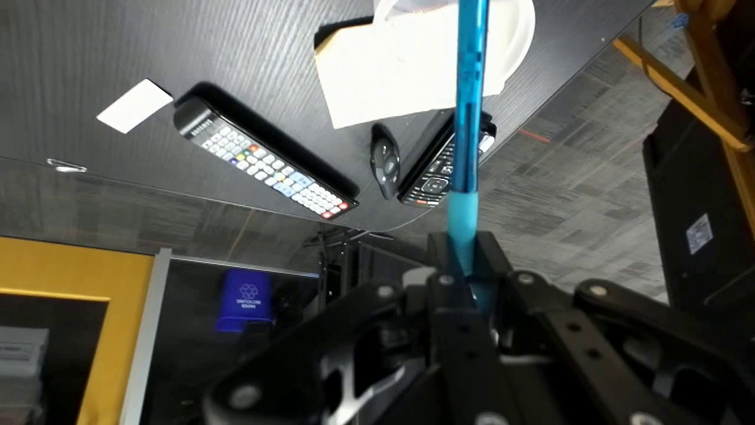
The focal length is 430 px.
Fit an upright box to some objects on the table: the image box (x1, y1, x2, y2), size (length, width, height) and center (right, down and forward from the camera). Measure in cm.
- black remote control: [174, 97, 358, 220], [20.9, 4.3, 2.5], [-10.8, -5.3, 45.3] cm

